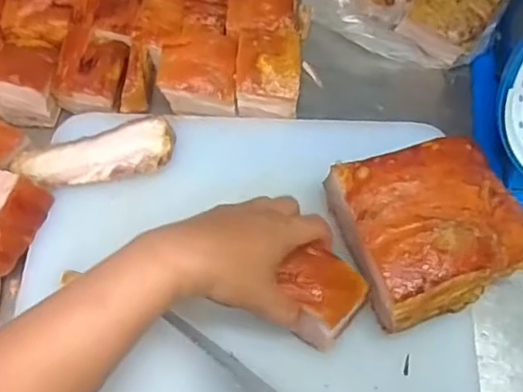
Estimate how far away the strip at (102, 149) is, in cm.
54.6
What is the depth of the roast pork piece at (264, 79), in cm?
60.0
